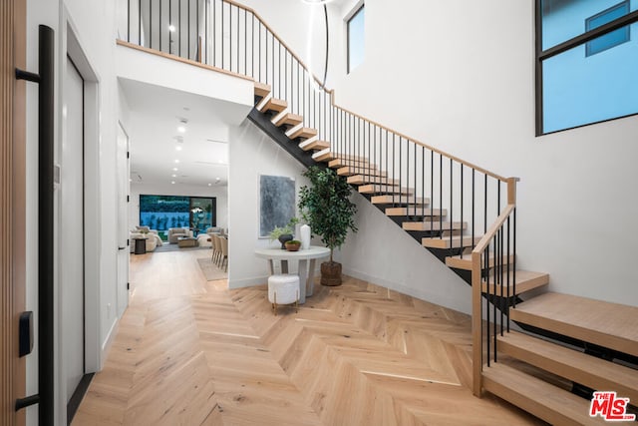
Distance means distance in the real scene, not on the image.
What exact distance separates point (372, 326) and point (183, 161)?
22.4 feet

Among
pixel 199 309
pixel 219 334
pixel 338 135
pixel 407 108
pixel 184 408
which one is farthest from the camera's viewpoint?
pixel 338 135

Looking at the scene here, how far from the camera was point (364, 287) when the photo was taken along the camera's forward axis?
480cm

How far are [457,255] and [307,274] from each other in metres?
2.12

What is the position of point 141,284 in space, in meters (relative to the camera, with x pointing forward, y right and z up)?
(4.90, -3.07, -1.24)

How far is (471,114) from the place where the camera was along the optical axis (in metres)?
3.51

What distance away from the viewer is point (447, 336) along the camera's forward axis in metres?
2.95

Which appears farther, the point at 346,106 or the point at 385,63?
the point at 346,106

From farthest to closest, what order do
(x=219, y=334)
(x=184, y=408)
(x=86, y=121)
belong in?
(x=219, y=334)
(x=86, y=121)
(x=184, y=408)

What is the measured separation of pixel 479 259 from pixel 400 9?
4.34 meters

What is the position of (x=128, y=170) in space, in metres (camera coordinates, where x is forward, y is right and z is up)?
(3.66, -2.46, 0.55)

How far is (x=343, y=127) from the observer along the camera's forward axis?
221 inches

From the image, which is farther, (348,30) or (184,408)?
(348,30)

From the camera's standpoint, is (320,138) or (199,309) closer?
(199,309)

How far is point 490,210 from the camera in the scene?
10.7 ft

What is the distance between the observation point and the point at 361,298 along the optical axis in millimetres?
4211

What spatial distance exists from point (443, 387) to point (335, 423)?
885 mm

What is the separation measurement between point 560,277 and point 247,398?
9.77 ft

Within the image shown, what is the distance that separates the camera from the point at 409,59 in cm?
436

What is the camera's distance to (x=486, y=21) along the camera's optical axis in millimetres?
3340

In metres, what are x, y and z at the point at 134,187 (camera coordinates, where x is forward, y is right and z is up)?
(12.95, -8.42, 1.18)

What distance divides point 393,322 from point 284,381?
162 cm

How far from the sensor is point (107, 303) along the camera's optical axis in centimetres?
256
